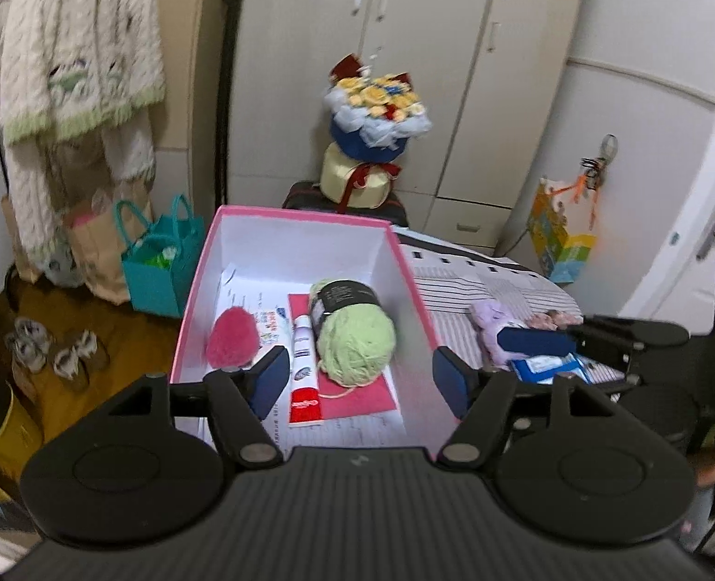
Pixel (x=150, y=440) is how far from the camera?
58 millimeters
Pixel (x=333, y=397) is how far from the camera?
334 millimeters
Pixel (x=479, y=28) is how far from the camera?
778 millimeters
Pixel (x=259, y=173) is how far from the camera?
1024 millimeters
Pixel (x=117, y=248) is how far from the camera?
880 millimeters
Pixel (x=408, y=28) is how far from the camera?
773 millimeters
